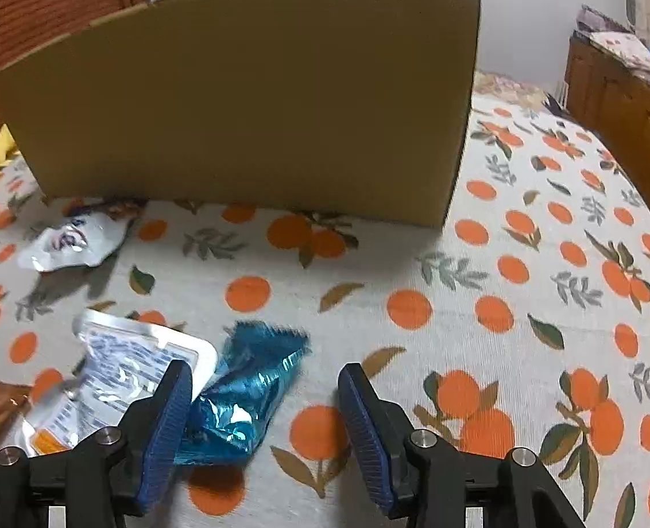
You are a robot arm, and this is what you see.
The distance from the camera to the spot at <476, 36> is 11 centimeters.
Looking through the camera, the spot at <91, 202> is about 22 centimeters away.
Of the spot at <107, 214> and the spot at <149, 352>, the one nearer the lens is the spot at <149, 352>.
The spot at <207, 450> has a depth from the camera of 10 centimeters.
From the lens, the spot at <458, 119> is about 14 centimeters away.
Along the camera's viewing axis, the spot at <144, 284> is 16 centimeters out.
The 3D distance between the spot at <476, 36> and the spot at <91, 202> comes to 26 centimeters.
